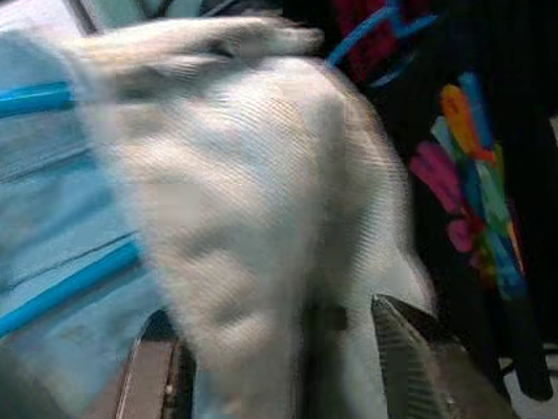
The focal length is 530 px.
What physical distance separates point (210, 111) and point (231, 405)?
0.053m

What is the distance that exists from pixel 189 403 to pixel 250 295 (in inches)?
0.87

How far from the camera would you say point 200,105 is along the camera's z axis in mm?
96

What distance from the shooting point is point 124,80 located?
0.299 feet

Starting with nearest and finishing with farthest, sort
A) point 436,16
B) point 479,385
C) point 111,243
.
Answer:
point 479,385
point 111,243
point 436,16

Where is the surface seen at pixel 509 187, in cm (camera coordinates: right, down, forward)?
(25.4, -2.4, 60.3)

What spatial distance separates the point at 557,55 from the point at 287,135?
0.566m

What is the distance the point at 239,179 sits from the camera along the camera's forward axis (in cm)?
9.3

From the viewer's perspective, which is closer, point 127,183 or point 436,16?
point 127,183

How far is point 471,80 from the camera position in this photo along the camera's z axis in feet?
1.810

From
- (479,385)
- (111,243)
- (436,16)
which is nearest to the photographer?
(479,385)

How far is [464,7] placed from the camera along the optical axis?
52.8 cm

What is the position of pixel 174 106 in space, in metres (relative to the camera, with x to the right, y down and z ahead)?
(-0.019, -0.018, 0.094)

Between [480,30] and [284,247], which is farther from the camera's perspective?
[480,30]

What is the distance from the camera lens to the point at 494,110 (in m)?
0.567

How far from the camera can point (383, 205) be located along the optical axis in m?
0.122

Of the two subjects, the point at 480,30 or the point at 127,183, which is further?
the point at 480,30

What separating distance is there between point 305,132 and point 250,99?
0.012 metres

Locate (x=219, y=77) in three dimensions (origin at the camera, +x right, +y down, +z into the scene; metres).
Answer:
(-0.011, -0.025, 0.101)

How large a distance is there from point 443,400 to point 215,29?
0.076m

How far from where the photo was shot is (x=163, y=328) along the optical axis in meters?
0.085

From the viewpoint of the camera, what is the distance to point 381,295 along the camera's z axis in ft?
0.351

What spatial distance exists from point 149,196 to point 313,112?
3.6 cm
